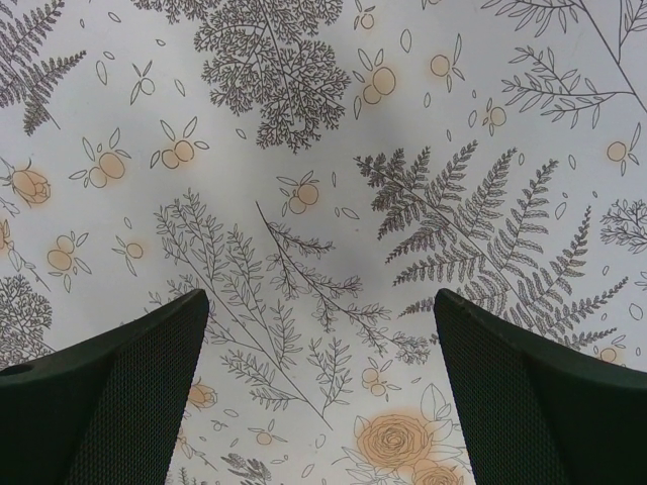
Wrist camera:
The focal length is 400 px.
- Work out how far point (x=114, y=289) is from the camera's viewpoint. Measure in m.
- 0.209 metres.
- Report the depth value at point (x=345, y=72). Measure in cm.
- 17.0 centimetres.
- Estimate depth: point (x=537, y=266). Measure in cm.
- 19.3 centimetres.
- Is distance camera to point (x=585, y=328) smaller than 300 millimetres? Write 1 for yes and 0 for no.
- 1
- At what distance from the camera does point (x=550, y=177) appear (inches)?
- 7.1 inches.
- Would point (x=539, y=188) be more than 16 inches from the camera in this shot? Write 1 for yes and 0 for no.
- 0
